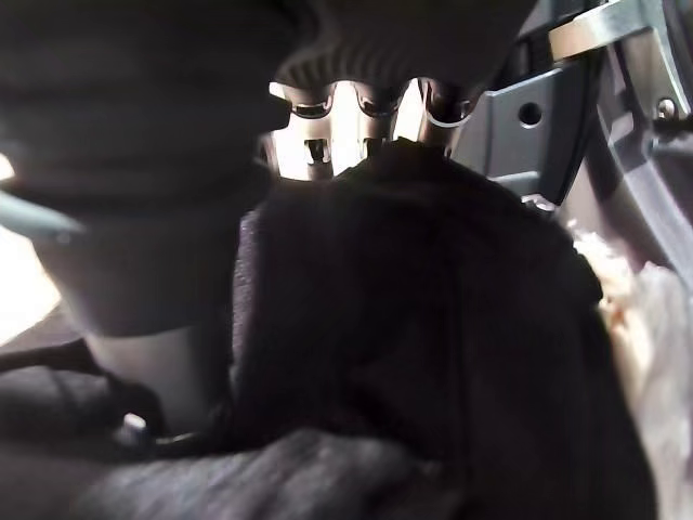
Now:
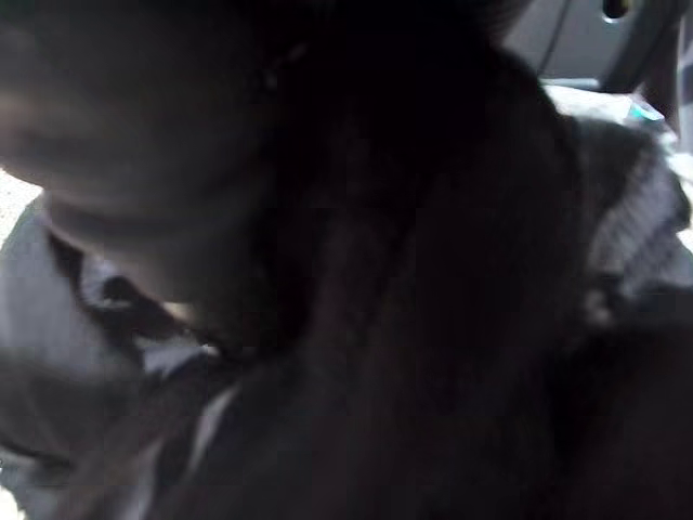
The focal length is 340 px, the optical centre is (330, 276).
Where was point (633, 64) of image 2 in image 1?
[565, 153]
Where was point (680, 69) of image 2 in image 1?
[610, 147]
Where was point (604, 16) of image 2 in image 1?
[523, 124]
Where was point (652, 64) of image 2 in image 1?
[582, 149]
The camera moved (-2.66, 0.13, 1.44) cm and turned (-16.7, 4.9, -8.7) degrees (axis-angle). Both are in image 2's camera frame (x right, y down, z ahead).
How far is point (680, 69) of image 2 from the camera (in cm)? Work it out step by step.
Match in image 1: (610, 147)
Lens distortion: too large to triangulate
Depth by eye ~ 20.1 cm
